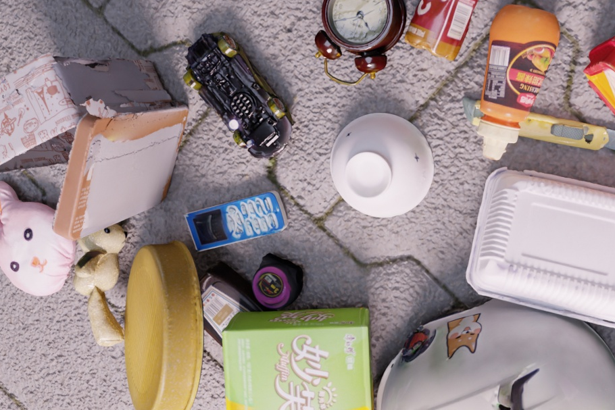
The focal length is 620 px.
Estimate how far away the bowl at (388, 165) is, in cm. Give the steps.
Endpoints: (382, 112), (382, 217)
Actual size ≈ 11.2 cm
Size in pixels = 217 − 112 = 105 px
Depth = focal length × actual size ÷ size in pixels = 620 × 11.2 ÷ 105 = 66.1 cm
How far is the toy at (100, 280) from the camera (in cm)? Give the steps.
Endpoints: (106, 227), (102, 346)
Actual size ≈ 14.4 cm
Size in pixels = √((106 − 102)² + (346 − 227)²) = 119 px
Depth = focal length × actual size ÷ size in pixels = 620 × 14.4 ÷ 119 = 75.0 cm
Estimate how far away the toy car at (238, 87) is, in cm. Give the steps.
Endpoints: (194, 42), (283, 148)
Actual size ≈ 15.5 cm
Size in pixels = √((283 − 194)² + (148 − 42)²) = 138 px
Depth = focal length × actual size ÷ size in pixels = 620 × 15.5 ÷ 138 = 69.6 cm
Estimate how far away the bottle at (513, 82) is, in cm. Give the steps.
Endpoints: (533, 7), (484, 156)
Actual size ≈ 15.4 cm
Size in pixels = √((533 − 484)² + (156 − 7)²) = 157 px
Depth = focal length × actual size ÷ size in pixels = 620 × 15.4 ÷ 157 = 60.8 cm
